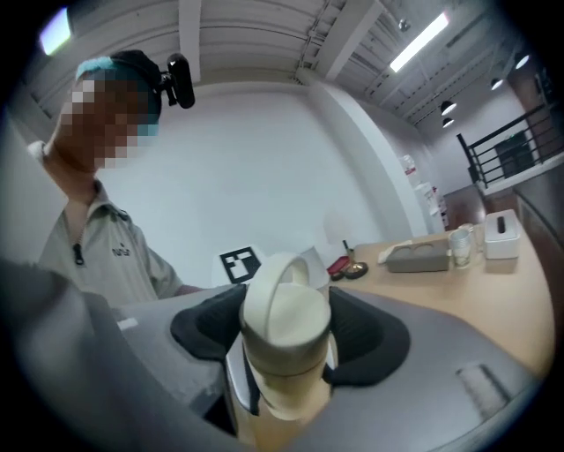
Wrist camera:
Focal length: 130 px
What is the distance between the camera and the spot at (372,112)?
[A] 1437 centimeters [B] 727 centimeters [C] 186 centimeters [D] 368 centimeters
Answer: C
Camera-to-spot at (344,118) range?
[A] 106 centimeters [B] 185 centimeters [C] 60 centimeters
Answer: A
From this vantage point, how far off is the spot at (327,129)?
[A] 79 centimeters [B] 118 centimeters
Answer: B
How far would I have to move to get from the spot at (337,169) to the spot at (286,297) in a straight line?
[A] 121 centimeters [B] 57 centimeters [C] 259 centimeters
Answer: A
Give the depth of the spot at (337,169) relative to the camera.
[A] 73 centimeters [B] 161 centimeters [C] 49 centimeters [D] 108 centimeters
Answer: D
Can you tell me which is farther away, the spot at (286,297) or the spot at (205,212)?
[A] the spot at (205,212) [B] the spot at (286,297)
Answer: A
